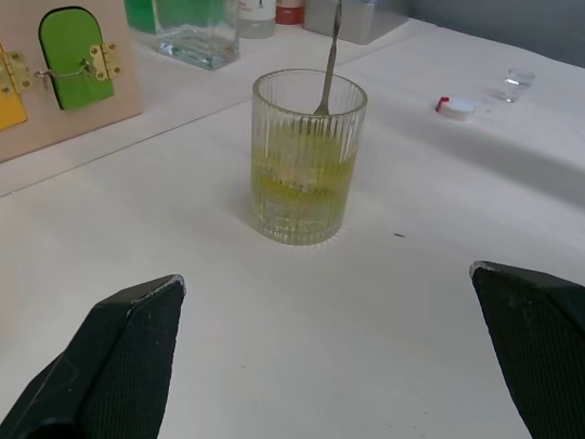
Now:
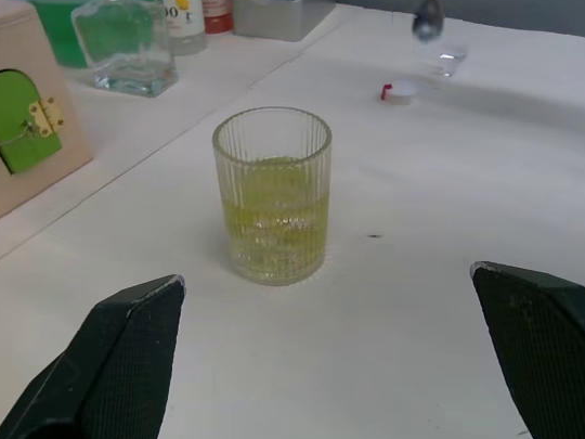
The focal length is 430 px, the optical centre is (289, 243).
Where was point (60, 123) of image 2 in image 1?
[116, 70]
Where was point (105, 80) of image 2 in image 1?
[169, 47]
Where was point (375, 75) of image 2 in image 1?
[434, 88]
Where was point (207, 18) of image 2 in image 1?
[279, 8]
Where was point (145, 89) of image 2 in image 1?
[205, 61]
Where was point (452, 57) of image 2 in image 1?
[517, 83]
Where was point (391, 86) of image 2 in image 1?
[448, 99]
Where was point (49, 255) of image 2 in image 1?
[78, 190]
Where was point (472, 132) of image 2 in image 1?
[523, 157]
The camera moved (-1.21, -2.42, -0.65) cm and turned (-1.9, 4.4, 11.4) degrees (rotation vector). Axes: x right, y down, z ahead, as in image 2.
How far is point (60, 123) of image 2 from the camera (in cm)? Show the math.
In image 1: (116, 70)
Lens distortion: small
Corrected for the turn = (116, 70) rotated by (1.9, -4.4, -11.4) degrees = (40, 89)
Parallax in y = 89 - 123 = -34 px
Pixels from centre = 89 - 243 = -154 px
Depth = (focal length * move down - pixels from centre * move ahead) / parallax = (430 * (-2.42) - (-154) * (-0.65)) / (-34) = (-1040.6 - 100.1) / (-34) = -1140.7 / (-34) = 33.6 cm
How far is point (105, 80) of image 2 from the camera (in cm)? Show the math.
In image 1: (169, 47)
Lens distortion: small
Corrected for the turn = (169, 47) rotated by (1.9, -4.4, -11.4) degrees = (91, 56)
Parallax in y = 56 - 80 = -24 px
Pixels from centre = 56 - 243 = -187 px
Depth = (focal length * move down - pixels from centre * move ahead) / parallax = (430 * (-2.42) - (-187) * (-0.65)) / (-24) = (-1040.6 - 121.55) / (-24) = -1162.15 / (-24) = 48.4 cm
